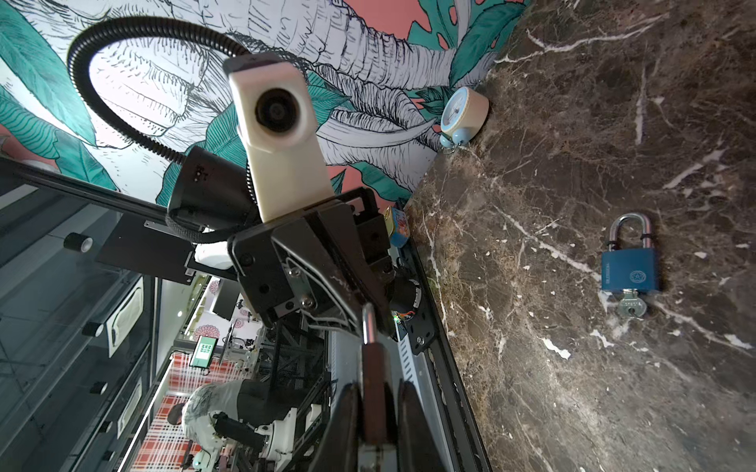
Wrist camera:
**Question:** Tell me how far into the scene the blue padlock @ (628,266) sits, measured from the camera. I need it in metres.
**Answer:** 0.23 metres

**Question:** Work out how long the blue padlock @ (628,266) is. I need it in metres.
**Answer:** 0.07 metres

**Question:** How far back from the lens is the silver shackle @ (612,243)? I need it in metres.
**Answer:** 0.25 metres

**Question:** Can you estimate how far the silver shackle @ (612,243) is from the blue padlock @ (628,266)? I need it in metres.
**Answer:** 0.03 metres

